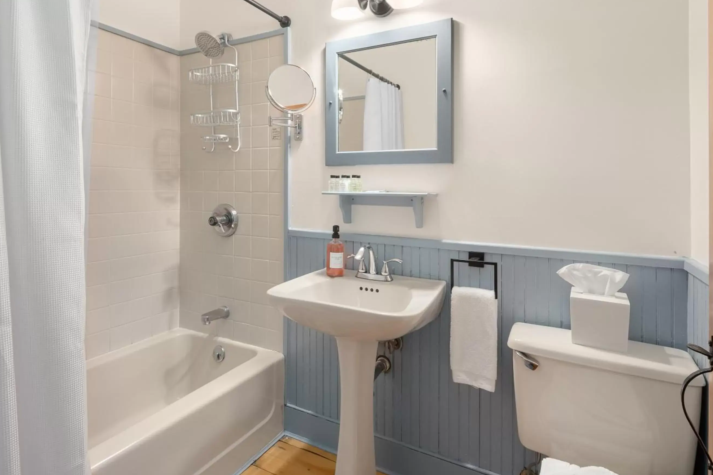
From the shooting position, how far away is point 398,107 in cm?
171

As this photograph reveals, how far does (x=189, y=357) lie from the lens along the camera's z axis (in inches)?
88.6

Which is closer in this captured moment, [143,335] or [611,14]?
[611,14]

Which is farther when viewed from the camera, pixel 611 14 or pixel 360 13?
pixel 360 13

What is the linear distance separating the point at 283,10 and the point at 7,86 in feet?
4.87

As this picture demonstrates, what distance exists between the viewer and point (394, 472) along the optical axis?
180 cm

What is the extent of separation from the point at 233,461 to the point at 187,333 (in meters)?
0.81

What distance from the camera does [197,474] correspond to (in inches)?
61.4

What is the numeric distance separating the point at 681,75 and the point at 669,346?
84cm

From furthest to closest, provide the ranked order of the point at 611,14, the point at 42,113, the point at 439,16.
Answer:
the point at 439,16 → the point at 611,14 → the point at 42,113

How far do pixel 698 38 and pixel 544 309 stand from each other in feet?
3.01

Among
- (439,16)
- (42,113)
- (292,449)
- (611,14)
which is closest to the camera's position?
(42,113)

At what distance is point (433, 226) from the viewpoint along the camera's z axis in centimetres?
168

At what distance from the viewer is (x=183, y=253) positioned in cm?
233

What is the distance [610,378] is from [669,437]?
0.19 meters

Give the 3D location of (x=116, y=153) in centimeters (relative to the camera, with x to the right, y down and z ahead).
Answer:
(-119, -42, 197)

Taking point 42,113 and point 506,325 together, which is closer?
point 42,113

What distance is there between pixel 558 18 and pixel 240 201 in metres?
1.58

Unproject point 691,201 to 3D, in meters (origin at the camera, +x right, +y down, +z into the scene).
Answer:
(1.01, -0.11, 1.28)

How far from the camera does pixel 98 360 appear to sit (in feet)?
6.30

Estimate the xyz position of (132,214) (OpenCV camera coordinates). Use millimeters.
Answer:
(-1160, -120, 2070)

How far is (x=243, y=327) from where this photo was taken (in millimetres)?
2148

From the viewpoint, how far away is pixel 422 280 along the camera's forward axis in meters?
1.65
